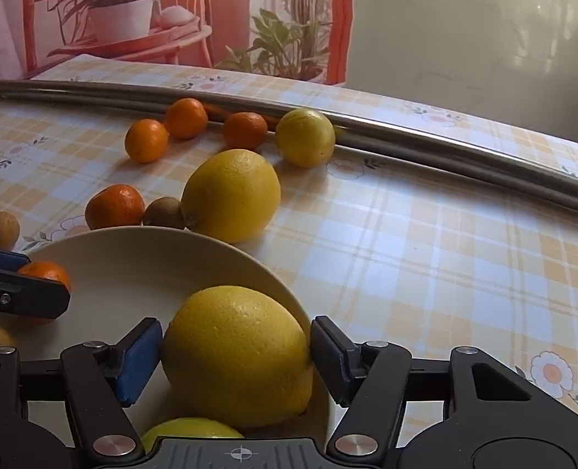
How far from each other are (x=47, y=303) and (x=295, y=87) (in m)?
0.384

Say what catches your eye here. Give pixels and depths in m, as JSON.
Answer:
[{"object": "big lemon", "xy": [239, 356], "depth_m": 0.122}]

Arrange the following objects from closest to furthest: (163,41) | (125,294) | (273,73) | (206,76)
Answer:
(125,294) < (206,76) < (163,41) < (273,73)

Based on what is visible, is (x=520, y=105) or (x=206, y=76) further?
(x=520, y=105)

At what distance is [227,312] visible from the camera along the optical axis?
0.129 m

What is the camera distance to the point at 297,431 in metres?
0.132

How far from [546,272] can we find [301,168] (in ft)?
0.665

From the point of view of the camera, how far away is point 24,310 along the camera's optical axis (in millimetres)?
150

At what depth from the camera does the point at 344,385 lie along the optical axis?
0.317 feet

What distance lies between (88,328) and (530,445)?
0.668ft

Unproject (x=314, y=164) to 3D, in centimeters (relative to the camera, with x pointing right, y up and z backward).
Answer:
(2.0, 5.3, -31.0)

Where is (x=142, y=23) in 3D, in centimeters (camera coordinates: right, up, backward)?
(-28.9, 43.4, -72.6)

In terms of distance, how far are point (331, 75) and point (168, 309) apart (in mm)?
1137

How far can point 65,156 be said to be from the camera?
0.334 m

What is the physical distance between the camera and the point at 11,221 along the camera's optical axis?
0.234m

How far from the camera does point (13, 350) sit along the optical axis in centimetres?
7.9

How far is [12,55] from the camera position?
585 millimetres
